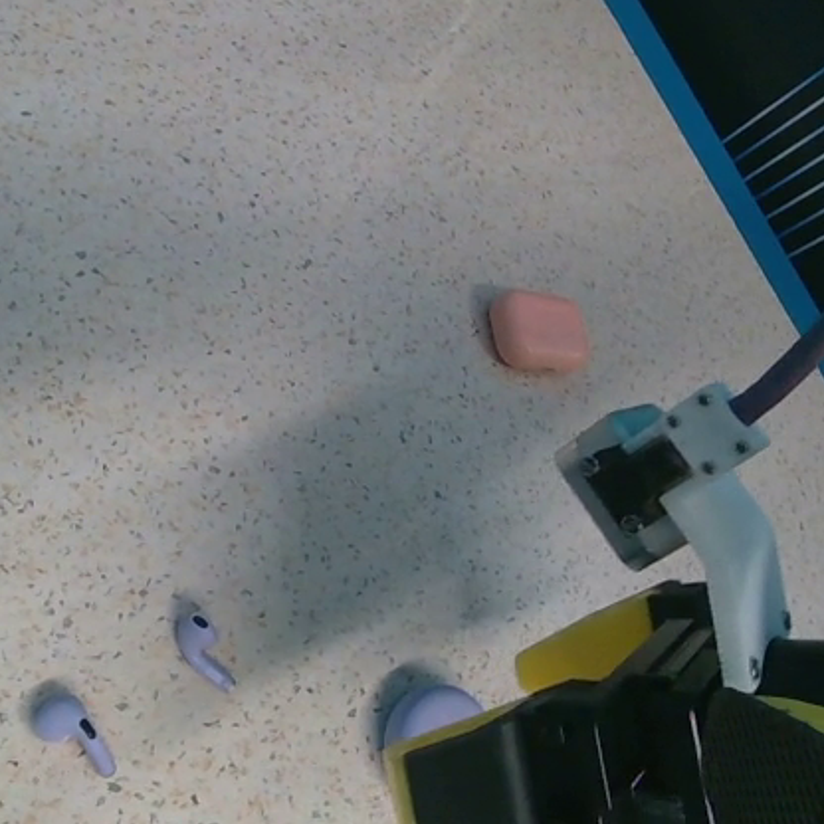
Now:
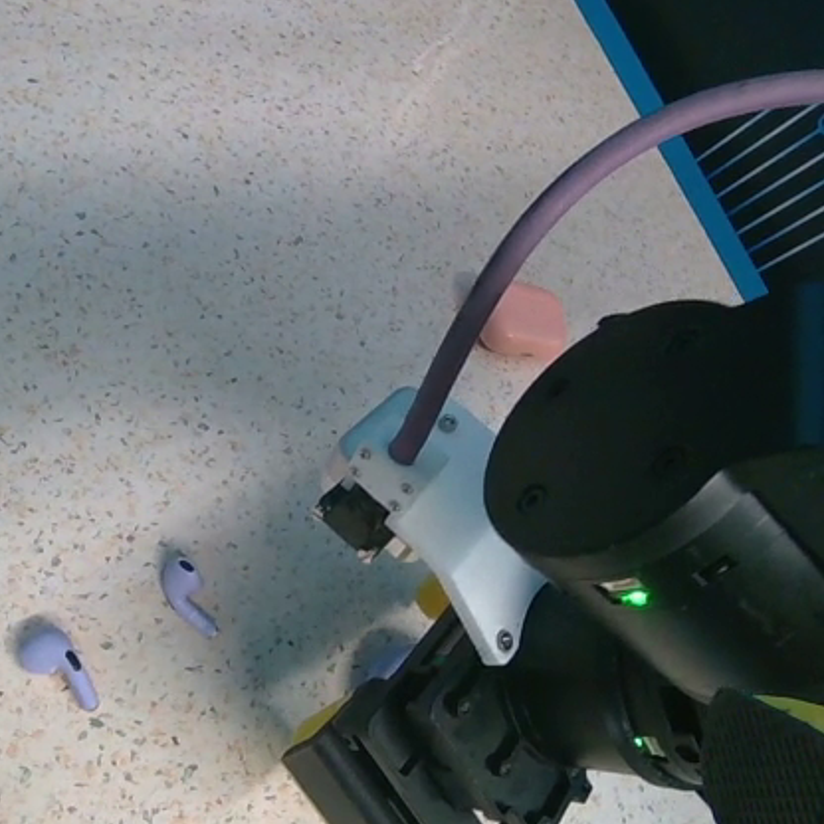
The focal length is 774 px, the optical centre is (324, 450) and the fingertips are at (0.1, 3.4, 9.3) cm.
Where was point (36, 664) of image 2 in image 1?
[51, 733]
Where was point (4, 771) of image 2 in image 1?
out of view
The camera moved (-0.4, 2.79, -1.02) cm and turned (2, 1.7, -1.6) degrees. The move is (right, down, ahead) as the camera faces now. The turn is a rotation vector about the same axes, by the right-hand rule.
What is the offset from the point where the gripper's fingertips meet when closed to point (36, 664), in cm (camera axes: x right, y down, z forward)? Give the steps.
Match in image 1: (51, 733)
Lens distortion: small
Without the rotation = (51, 733) rotated by (-2, -1.7, 1.6) degrees = (13, 759)
Disparity in y = 759 − 664 = 95 px
Pixels from centre = 759 − 450 = 309 px
Depth = (focal length × move down − pixels from centre × move ahead) ÷ disparity = (774 × 2.79 − 309 × (-1.02)) ÷ 95 = (2159.46 − (-315.18)) ÷ 95 = 2474.64 ÷ 95 = 26.0 cm
Right of the camera = (x − centre x) × depth ÷ focal length = (36 − 324) × 26.0 ÷ 774 = -9.7 cm
Down from the camera = (y − centre y) × depth ÷ focal length = (664 − 450) × 26.0 ÷ 774 = 7.2 cm
From the fingertips = (right, down, depth) − fingertips = (-9.7, 7.2, 26.0) − (0.1, 3.4, 9.3) = (-9.8, 3.8, 16.7) cm
If I closed now, would that point be between the fingertips? no
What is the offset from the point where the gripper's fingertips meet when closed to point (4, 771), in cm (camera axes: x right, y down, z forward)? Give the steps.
Match in image 1: out of view, so can't triangulate
Depth by eye ≈ 24.7 cm
Right of the camera ≈ -10.3 cm
Down from the camera ≈ 10.4 cm
From the fingertips = (right, down, depth) − fingertips = (-10.3, 10.4, 24.7) − (0.1, 3.4, 9.3) = (-10.4, 7.0, 15.4) cm
If I closed now, would that point be between the fingertips? no
